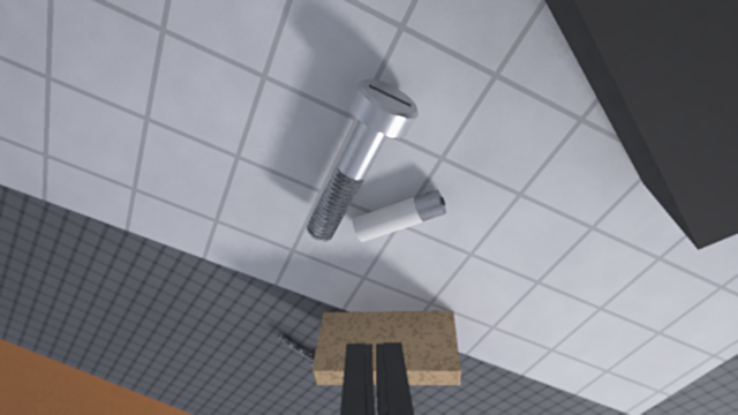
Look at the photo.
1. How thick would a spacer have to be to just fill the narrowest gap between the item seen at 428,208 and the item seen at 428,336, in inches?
2.7
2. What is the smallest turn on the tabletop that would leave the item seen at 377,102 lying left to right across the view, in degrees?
65
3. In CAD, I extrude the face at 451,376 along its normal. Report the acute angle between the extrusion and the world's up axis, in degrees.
2
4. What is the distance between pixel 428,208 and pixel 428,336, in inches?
3.7
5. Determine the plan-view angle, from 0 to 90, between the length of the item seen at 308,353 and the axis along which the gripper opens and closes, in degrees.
48
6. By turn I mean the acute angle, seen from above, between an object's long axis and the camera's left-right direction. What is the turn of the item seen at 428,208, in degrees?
25
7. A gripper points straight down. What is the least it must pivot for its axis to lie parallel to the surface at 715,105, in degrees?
90
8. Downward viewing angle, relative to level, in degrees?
55
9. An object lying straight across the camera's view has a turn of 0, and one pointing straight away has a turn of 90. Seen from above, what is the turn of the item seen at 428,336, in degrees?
5
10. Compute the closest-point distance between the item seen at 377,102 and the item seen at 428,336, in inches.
3.0
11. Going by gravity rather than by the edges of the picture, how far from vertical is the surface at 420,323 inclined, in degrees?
0
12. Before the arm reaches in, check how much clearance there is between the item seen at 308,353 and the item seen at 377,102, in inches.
4.2
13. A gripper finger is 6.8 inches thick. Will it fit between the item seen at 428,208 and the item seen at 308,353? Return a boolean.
False
